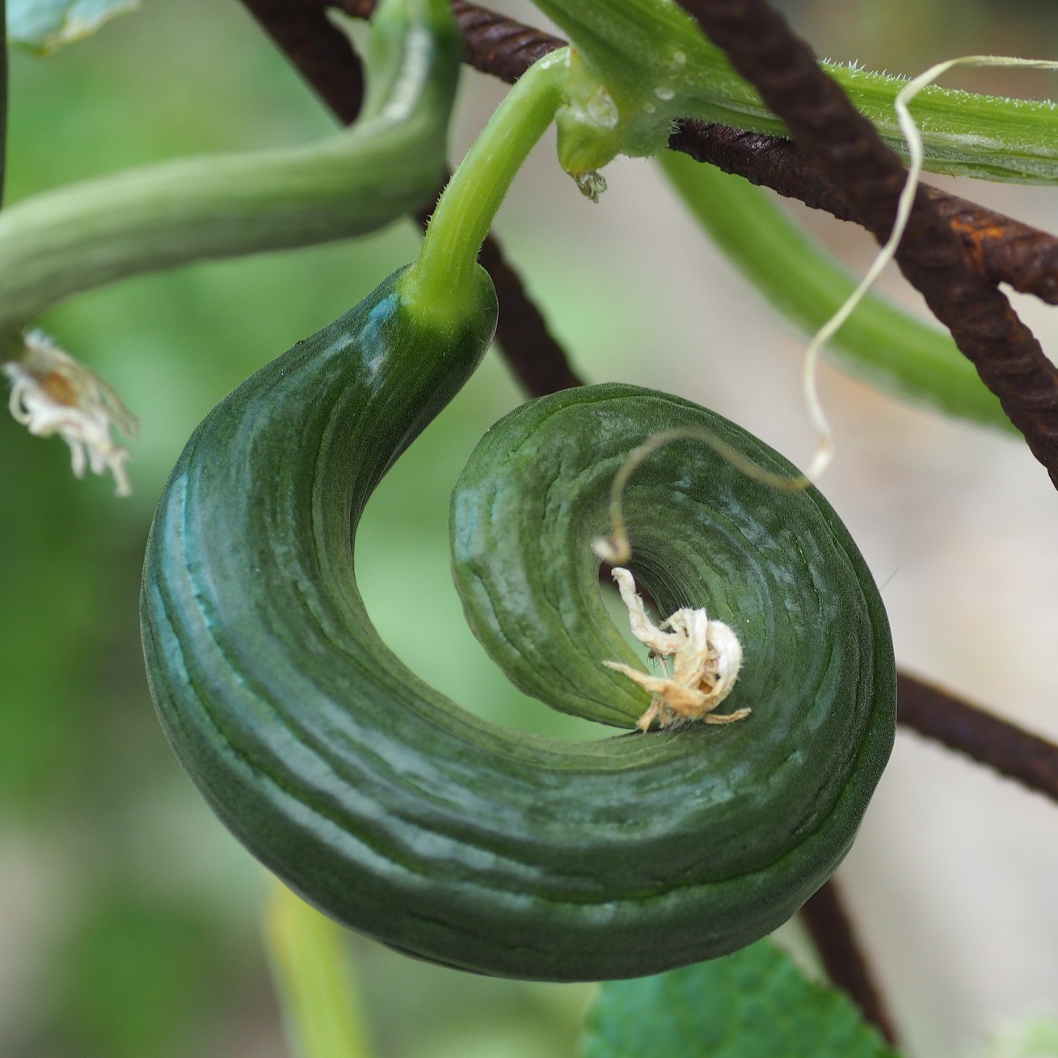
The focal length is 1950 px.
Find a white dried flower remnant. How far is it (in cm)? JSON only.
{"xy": [688, 657], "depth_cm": 24.0}
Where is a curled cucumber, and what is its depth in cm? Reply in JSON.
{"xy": [538, 609], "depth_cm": 24.0}
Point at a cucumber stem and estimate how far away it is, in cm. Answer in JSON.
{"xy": [482, 191], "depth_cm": 25.0}
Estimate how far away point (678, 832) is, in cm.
23.1
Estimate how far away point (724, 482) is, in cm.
25.0
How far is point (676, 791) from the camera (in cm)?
23.3
